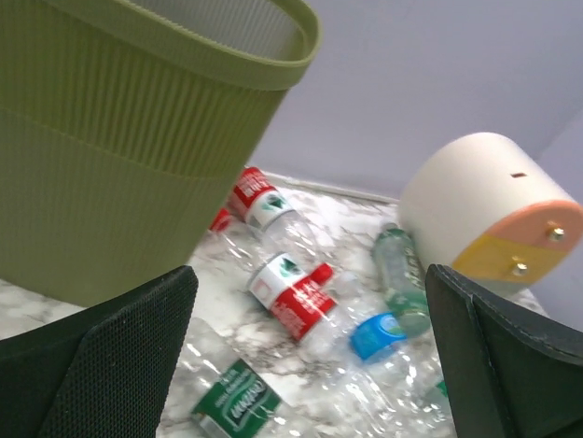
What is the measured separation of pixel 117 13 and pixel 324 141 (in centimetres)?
51.0

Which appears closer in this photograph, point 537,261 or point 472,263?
point 472,263

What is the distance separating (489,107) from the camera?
29.16 inches

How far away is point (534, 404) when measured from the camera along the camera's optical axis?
0.232 feet

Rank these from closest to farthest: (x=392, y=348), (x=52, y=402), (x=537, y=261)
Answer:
(x=52, y=402) → (x=392, y=348) → (x=537, y=261)

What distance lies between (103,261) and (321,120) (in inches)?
16.59

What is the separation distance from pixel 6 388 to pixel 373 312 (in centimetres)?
54.9

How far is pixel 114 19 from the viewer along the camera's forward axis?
21.4cm

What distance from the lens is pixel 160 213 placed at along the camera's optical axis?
323mm

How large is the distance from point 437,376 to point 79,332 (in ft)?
1.79

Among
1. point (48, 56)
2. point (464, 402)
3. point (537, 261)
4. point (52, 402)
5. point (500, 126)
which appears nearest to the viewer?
point (52, 402)

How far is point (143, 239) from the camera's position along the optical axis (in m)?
0.34

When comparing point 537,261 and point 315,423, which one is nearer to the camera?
point 315,423

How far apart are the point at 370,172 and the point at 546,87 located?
37.9 cm

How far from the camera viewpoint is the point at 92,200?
1.012 ft

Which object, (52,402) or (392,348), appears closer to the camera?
(52,402)

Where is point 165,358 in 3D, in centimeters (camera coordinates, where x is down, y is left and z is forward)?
(4.2, 3.8, 12.5)

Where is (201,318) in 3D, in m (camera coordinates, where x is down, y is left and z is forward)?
(0.109, 0.097, 0.449)

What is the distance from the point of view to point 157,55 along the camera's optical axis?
0.745ft

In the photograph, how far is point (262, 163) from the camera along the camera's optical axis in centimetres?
70.3

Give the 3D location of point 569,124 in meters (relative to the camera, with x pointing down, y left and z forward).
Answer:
(-0.211, -0.620, 0.843)

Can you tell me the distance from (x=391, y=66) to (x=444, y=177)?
194 millimetres

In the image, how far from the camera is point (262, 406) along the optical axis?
1.132ft
